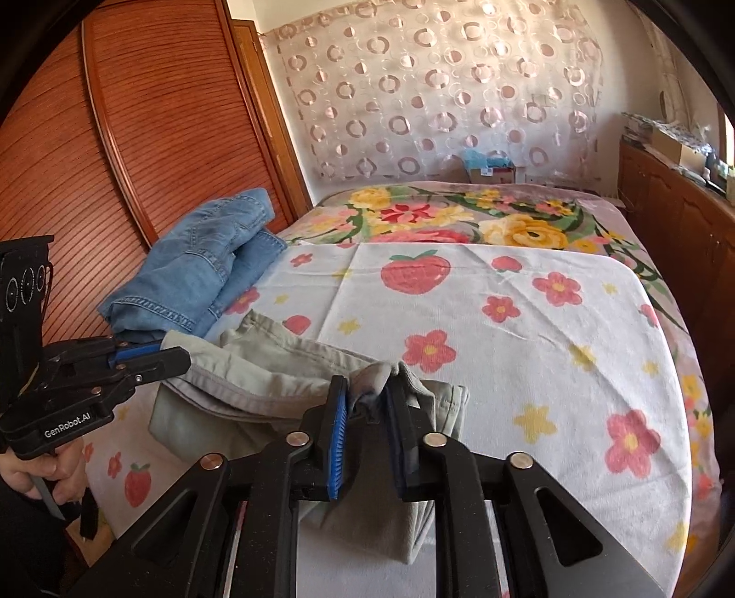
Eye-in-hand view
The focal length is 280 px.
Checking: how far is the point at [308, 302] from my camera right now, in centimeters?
33.0 cm or so.
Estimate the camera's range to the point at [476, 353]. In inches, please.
8.8 in or so.
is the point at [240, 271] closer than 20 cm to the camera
no
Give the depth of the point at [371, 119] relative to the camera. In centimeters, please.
That's 174.8 cm.
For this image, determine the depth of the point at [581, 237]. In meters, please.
0.792 m or so.
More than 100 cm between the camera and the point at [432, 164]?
yes
